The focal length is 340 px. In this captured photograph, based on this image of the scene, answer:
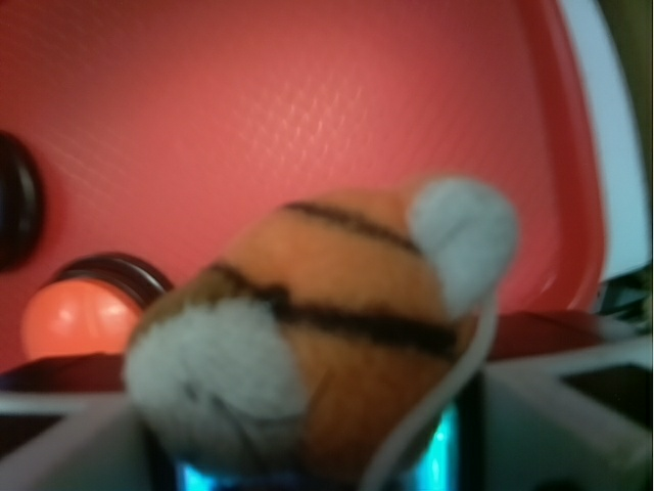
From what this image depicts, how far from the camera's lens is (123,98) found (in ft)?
0.574

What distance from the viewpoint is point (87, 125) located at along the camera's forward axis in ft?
0.583

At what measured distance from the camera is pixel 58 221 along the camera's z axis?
185 millimetres

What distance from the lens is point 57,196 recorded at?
18.3 cm

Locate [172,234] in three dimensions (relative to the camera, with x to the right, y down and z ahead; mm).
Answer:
(-76, -9, 184)

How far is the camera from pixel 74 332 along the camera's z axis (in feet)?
0.509

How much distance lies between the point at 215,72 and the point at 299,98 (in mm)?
47

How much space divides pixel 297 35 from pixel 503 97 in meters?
0.110

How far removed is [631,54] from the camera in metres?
0.162

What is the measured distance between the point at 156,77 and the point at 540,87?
200 millimetres

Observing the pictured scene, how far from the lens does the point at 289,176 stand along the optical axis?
17.6 cm

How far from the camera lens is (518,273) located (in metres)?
0.177

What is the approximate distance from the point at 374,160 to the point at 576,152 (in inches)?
3.99

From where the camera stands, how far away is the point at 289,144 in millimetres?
174

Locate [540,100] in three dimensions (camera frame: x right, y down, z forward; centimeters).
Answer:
(11.8, -7.7, 16.4)

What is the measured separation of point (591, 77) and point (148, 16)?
24.1 centimetres

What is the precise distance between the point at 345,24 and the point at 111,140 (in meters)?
0.138

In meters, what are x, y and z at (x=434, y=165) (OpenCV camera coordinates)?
(0.064, -0.044, 0.172)
